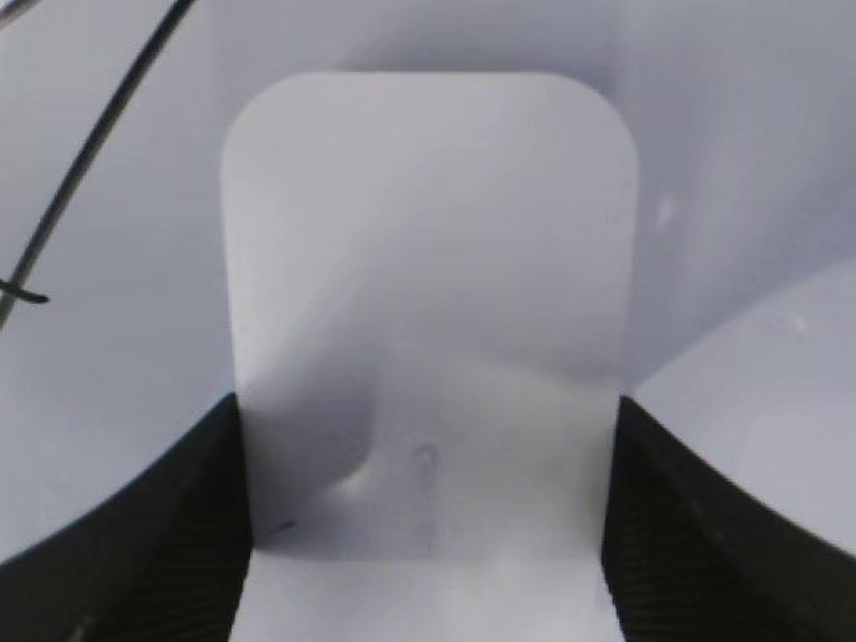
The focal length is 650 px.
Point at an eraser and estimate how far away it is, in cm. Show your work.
Location: (428, 308)
Edge pixels: (234, 357), (619, 357)
Span in pixels = 619 - 234 = 385 px
Real span: about 6.1 cm
Distance from the camera = focal length * real span / span in pixels = 650 * 6.1 / 385 = 10.3 cm
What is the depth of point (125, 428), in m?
0.15
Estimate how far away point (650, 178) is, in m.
0.13
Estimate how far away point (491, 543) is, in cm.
11.6
